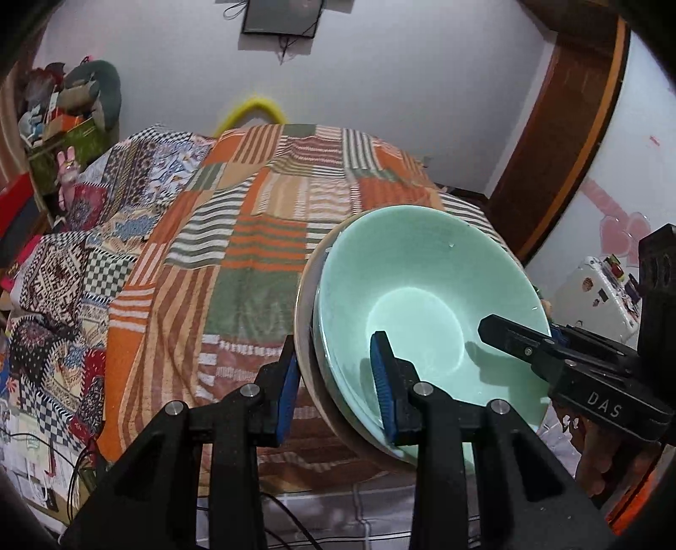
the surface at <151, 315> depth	24.4 cm
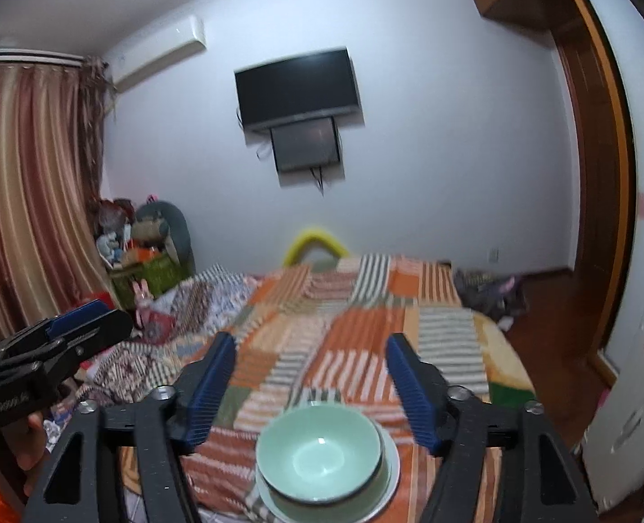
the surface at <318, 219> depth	174.9 cm
